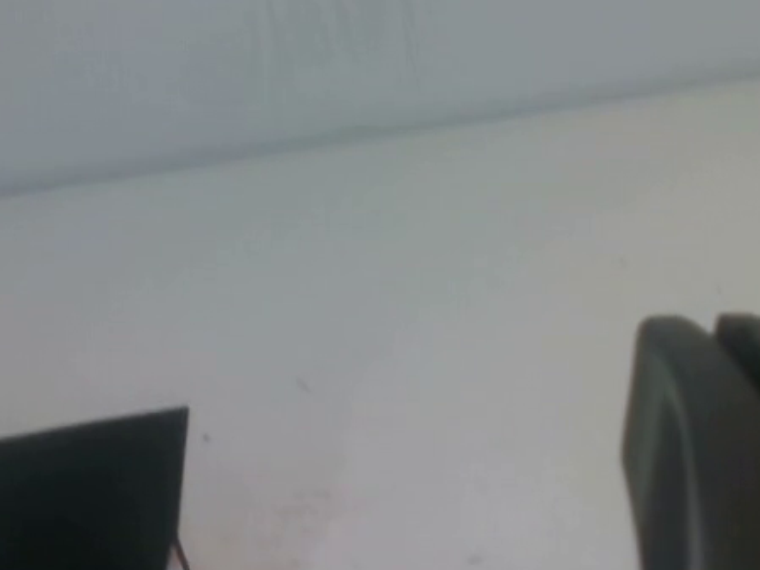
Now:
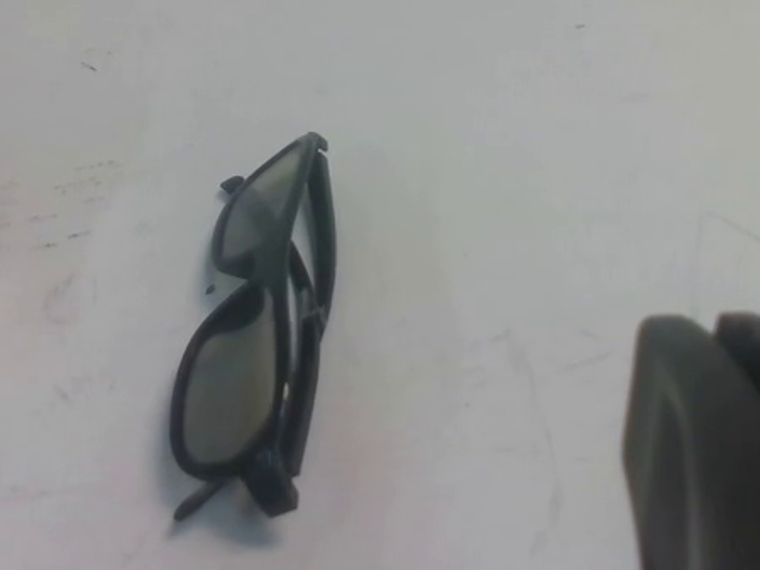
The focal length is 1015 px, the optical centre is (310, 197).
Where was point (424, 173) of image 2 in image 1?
[603, 548]
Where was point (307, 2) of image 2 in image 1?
[494, 352]
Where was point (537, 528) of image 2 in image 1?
out of view
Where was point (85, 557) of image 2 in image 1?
out of view
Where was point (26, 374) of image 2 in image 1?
out of view
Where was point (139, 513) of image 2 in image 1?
out of view
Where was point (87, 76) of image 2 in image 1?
[301, 397]
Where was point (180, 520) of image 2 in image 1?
out of view
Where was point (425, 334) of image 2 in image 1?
out of view
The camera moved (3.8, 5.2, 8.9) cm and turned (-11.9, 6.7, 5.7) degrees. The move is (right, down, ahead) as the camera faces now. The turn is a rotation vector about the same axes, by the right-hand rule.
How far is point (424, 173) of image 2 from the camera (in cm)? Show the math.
Same point in image 1: (603, 548)
Lens distortion: small
Corrected for the turn = (603, 548) rotated by (11.9, -6.7, -5.7) degrees = (489, 296)
Parallax in y = 296 - 173 = 123 px
Pixels from centre = 296 - 197 = 99 px
Depth = (focal length * move down - pixels from centre * move ahead) / parallax = (1015 * 5.2 - 99 * 8.9) / 123 = (5278 - 881.1) / 123 = 4396.9 / 123 = 35.7 cm
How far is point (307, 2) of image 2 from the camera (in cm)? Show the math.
Same point in image 1: (494, 352)
Lens distortion: small
Corrected for the turn = (494, 352) rotated by (11.9, -6.7, -5.7) degrees = (376, 127)
Parallax in y = 127 - 2 = 125 px
Pixels from centre = 127 - 197 = -70 px
Depth = (focal length * move down - pixels from centre * move ahead) / parallax = (1015 * 5.2 - (-70) * 8.9) / 125 = (5278 - (-623)) / 125 = 5901 / 125 = 47.2 cm
